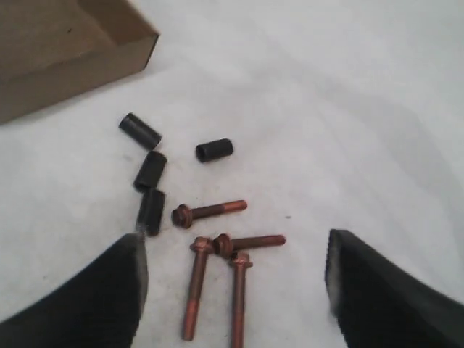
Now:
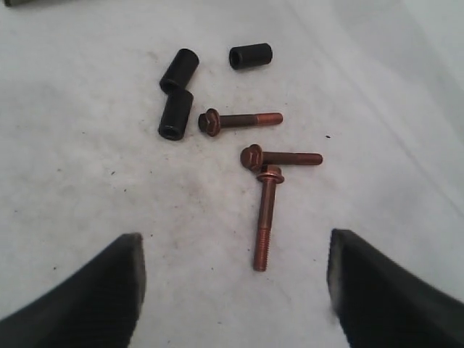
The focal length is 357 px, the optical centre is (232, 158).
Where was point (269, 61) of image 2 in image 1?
[231, 153]
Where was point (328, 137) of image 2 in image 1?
[287, 217]
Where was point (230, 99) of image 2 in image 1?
[199, 191]
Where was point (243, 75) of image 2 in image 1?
[209, 167]
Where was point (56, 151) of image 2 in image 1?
[41, 260]
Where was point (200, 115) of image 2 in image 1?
[173, 211]
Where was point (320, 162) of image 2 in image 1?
[284, 242]
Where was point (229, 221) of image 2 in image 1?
[205, 310]
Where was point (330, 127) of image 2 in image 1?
[289, 208]
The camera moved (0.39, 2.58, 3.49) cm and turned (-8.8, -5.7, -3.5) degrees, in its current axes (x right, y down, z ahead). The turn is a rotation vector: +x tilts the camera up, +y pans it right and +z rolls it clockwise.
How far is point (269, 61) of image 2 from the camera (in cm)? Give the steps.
In image 1: (231, 153)
Lens distortion: small
Without the rotation = (231, 153) rotated by (8.8, 5.7, 3.5) degrees = (269, 98)
Shift in y = 98 - 61 = 37 px
Pixels from centre = 98 - 158 = -60 px
Depth = (focal length · move down - pixels from centre · move ahead) / shift = (357 · 2.58 - (-60) · 3.49) / 37 = (921.06 - (-209.4)) / 37 = 1130.46 / 37 = 30.6 cm
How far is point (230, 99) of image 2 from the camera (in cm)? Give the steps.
In image 1: (199, 191)
Lens distortion: small
Without the rotation = (199, 191) rotated by (8.8, 5.7, 3.5) degrees = (234, 135)
Shift in y = 135 - 99 = 36 px
Pixels from centre = 135 - 158 = -23 px
Depth = (focal length · move down - pixels from centre · move ahead) / shift = (357 · 2.58 - (-23) · 3.49) / 36 = (921.06 - (-80.27)) / 36 = 1001.33 / 36 = 27.8 cm
